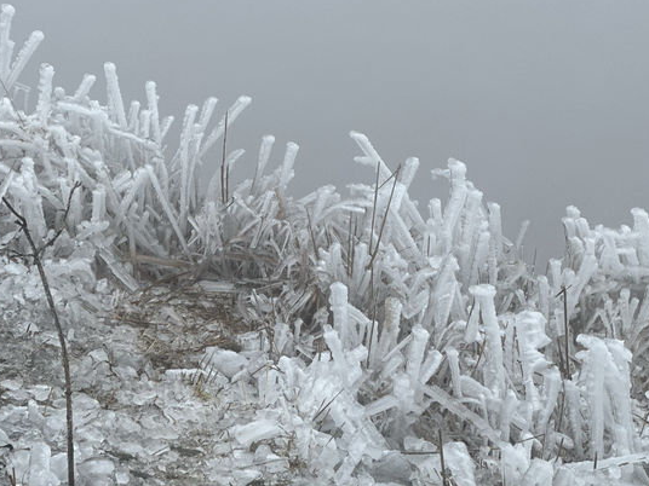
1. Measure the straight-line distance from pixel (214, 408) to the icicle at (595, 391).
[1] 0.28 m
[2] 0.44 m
2
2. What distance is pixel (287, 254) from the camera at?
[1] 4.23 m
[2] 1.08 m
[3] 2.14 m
3
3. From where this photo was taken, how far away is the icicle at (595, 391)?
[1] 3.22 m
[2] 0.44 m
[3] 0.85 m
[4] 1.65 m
4
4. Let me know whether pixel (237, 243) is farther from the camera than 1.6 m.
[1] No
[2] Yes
2
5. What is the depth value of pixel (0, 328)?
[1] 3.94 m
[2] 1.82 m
2
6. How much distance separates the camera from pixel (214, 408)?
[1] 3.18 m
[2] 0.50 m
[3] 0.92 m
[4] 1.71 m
4
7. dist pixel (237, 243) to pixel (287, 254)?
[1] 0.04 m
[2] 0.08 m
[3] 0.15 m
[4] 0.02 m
2
